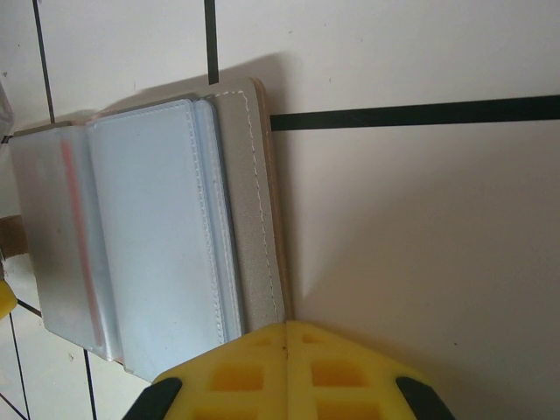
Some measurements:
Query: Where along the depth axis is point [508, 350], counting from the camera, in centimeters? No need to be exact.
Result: 7
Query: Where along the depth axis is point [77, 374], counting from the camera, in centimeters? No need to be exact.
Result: 19
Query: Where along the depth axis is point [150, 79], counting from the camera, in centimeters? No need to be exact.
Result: 11
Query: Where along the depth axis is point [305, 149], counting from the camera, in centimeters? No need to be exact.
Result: 8
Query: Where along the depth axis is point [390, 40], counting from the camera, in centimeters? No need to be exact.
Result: 7
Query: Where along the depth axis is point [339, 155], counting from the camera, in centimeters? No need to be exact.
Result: 8
